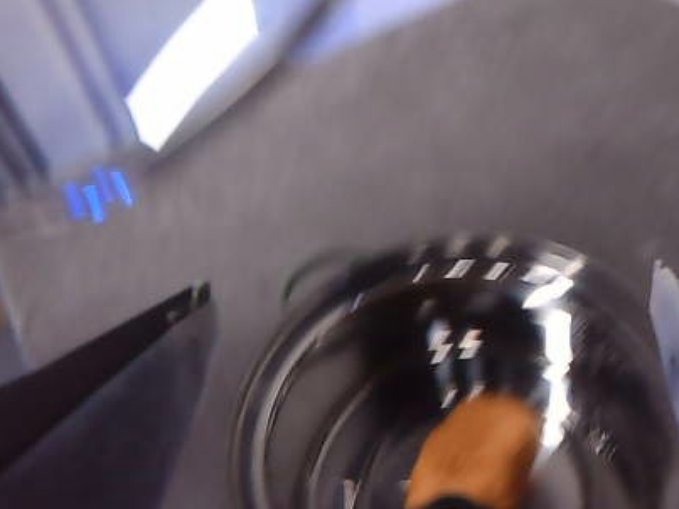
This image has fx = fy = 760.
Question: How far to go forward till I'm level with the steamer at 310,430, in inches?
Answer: 9.7 in

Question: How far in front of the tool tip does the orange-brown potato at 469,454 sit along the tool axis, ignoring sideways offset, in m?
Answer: 0.210 m

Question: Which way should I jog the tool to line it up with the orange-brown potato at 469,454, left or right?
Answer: Right

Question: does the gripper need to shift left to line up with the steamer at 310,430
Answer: Yes

